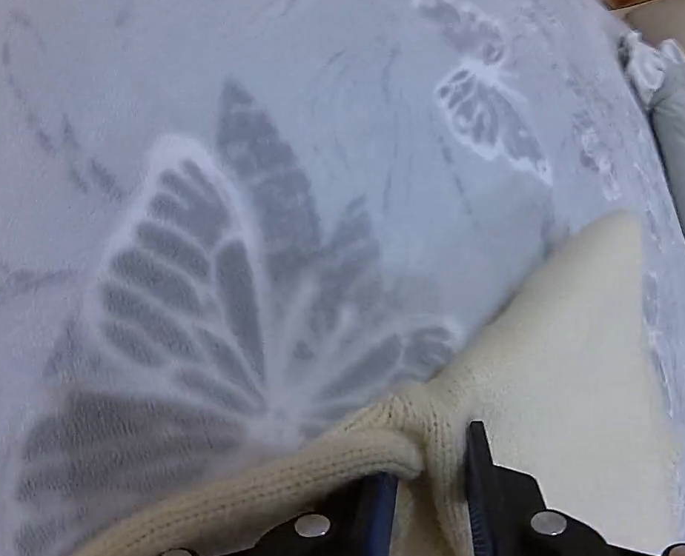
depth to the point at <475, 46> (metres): 0.225
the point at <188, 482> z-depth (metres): 0.085
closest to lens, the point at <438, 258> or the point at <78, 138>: point at <78, 138>
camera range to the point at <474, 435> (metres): 0.108
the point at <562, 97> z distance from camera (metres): 0.304
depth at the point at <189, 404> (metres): 0.091
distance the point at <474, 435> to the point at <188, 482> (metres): 0.071
